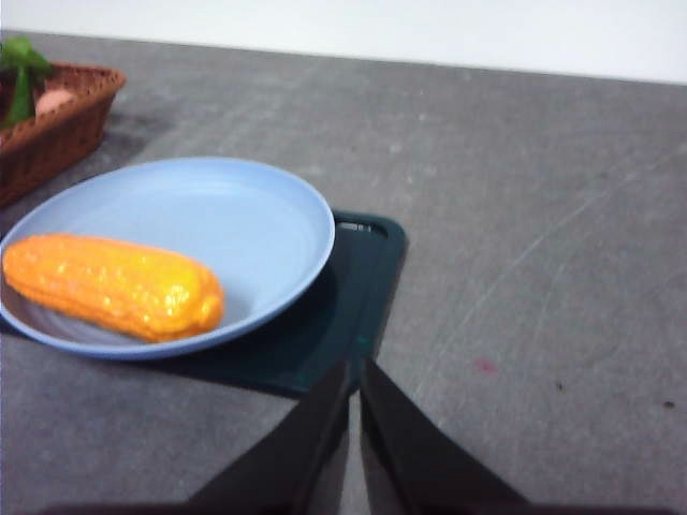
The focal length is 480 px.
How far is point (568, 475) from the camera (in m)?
0.214
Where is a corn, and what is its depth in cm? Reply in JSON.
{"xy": [151, 294], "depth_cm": 23.4}
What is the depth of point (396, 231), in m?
0.347
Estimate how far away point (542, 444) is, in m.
0.225
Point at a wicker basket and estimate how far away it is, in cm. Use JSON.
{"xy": [46, 144], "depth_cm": 38.0}
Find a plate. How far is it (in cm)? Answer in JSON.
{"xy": [251, 220], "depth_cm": 35.5}
